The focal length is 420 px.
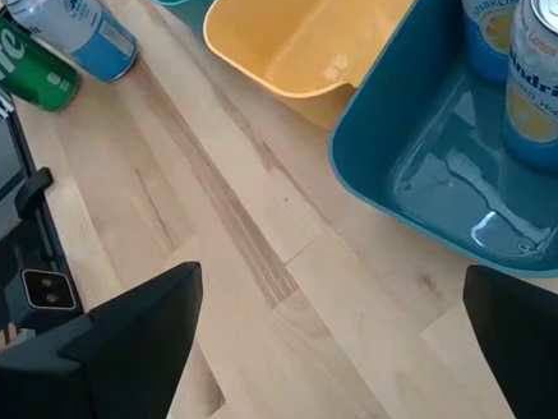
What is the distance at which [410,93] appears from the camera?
272mm

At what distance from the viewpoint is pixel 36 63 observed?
45.5cm

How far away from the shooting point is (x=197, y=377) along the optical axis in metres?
0.319

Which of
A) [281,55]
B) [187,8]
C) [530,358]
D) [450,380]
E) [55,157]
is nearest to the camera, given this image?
[530,358]

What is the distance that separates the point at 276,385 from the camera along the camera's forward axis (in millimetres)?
290

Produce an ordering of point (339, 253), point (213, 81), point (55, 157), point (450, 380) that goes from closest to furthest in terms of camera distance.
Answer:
point (450, 380) → point (339, 253) → point (213, 81) → point (55, 157)

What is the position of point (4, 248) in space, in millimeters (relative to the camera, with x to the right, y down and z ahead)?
(-1173, 167, 1803)

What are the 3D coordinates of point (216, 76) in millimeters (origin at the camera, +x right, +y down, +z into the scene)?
(-62, -132, 410)

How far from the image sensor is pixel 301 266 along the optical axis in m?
0.309

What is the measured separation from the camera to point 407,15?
0.781 feet

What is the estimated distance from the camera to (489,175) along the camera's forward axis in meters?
0.266

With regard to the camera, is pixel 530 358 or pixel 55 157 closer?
pixel 530 358

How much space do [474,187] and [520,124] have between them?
5.7 cm

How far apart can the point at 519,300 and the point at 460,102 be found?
24.1 centimetres

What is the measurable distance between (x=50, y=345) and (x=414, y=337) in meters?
0.238

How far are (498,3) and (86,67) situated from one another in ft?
1.328

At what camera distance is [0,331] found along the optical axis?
1635 millimetres

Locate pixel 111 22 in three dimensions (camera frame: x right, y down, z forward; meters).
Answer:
(-0.177, -0.198, 0.440)

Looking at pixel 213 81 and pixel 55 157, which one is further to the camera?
pixel 55 157

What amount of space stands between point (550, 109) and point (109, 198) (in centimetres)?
38.2

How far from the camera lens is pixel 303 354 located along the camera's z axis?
0.288 m

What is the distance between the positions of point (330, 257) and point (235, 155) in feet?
0.430

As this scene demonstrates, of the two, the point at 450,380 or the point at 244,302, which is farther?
the point at 244,302
